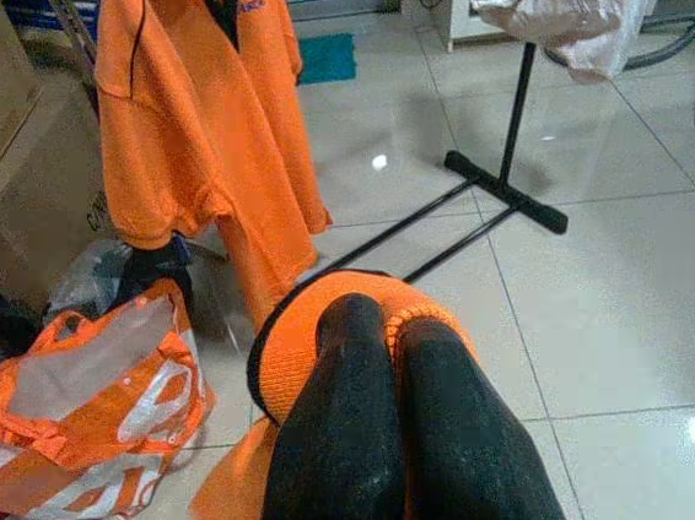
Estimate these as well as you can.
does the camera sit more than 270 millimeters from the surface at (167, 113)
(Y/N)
Y
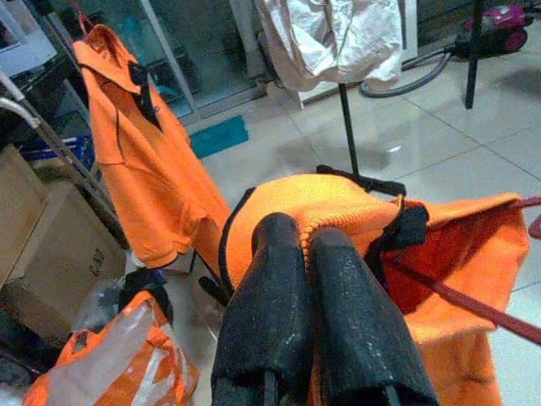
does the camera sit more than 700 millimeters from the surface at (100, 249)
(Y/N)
Y
